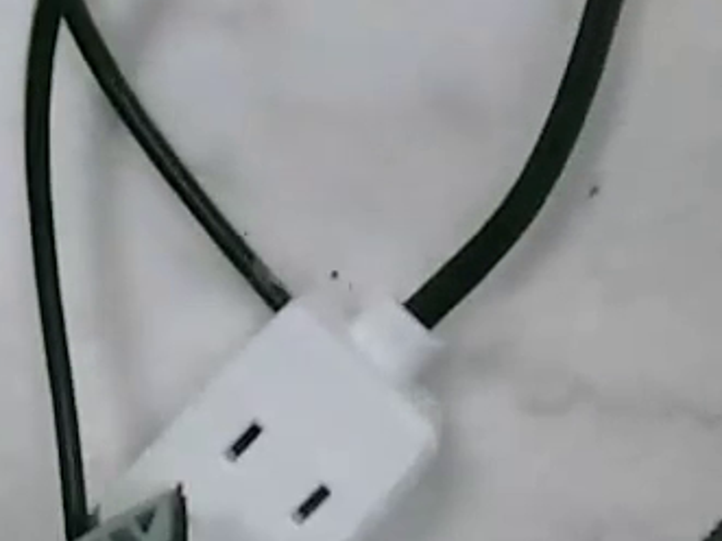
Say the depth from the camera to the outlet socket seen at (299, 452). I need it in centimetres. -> 12.9 centimetres
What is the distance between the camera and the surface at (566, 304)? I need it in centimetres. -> 14.0 centimetres
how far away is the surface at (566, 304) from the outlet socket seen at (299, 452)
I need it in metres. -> 0.042 metres
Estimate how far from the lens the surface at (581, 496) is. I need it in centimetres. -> 14.6 centimetres
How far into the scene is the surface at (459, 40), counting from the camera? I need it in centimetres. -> 13.4 centimetres
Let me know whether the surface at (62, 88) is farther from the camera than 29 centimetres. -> no
